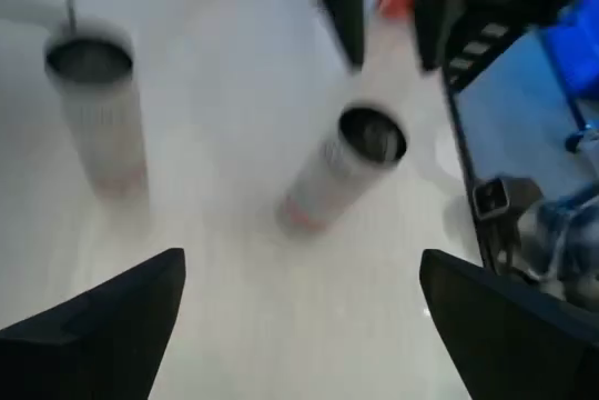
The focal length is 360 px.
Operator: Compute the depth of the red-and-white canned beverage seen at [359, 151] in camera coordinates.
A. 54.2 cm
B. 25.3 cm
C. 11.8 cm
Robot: B.
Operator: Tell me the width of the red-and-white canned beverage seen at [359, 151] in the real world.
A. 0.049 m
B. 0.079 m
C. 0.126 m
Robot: A.
